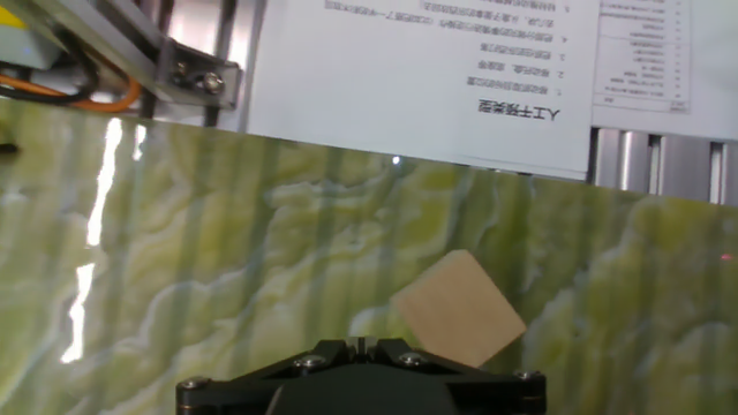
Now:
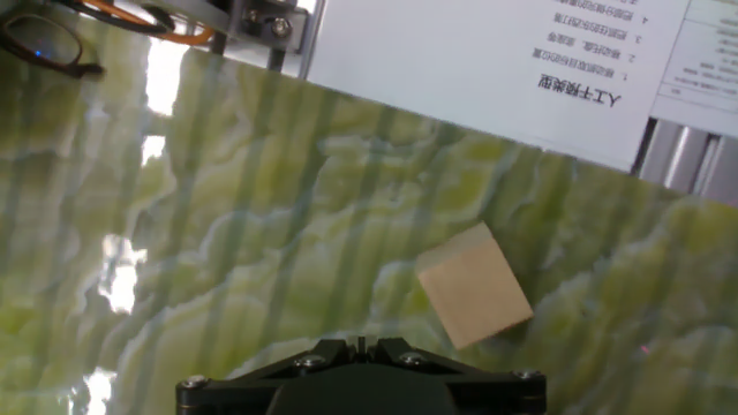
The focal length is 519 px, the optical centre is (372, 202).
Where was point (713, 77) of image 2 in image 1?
[638, 83]
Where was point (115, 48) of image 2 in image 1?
[33, 126]
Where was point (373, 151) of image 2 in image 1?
[324, 195]
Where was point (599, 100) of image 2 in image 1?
[539, 117]
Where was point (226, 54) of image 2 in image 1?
[156, 118]
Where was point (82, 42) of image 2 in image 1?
out of view
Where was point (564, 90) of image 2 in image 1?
[504, 111]
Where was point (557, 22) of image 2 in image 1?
[484, 51]
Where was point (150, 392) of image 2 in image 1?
out of view
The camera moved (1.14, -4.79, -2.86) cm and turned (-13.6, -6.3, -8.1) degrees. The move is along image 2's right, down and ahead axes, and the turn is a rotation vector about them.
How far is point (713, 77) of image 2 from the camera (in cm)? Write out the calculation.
In image 1: (638, 83)
Lens distortion: small
Without the rotation = (638, 83) rotated by (13.6, 6.3, 8.1) degrees = (768, -20)
Disparity in y = -20 - 77 = -97 px
Pixels from centre = -20 - 202 = -222 px
Depth = (focal length * move down - pixels from centre * move ahead) / disparity = (519 * (-4.79) - (-222) * (-2.86)) / (-97) = (-2486.01 - 634.92) / (-97) = -3120.93 / (-97) = 32.2 cm
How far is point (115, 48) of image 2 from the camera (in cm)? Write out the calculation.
In image 1: (33, 126)
Lens distortion: small
Without the rotation = (33, 126) rotated by (13.6, 6.3, 8.1) degrees = (110, -42)
Disparity in y = -42 - 48 = -90 px
Pixels from centre = -42 - 202 = -244 px
Depth = (focal length * move down - pixels from centre * move ahead) / disparity = (519 * (-4.79) - (-244) * (-2.86)) / (-90) = (-2486.01 - 697.84) / (-90) = -3183.85 / (-90) = 35.4 cm
